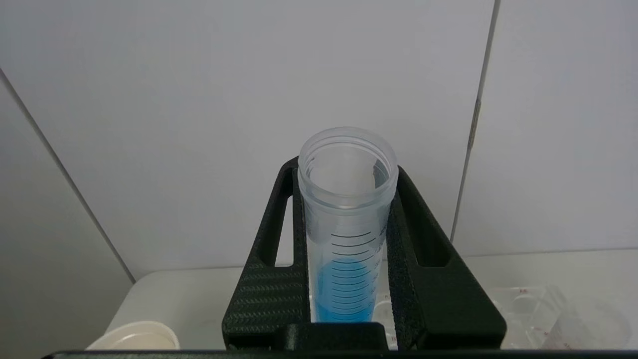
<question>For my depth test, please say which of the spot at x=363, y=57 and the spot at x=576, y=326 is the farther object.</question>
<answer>The spot at x=576, y=326</answer>
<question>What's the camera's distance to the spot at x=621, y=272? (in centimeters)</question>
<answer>36.2 cm</answer>
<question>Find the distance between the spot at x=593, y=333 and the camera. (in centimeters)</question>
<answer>30.8 cm</answer>
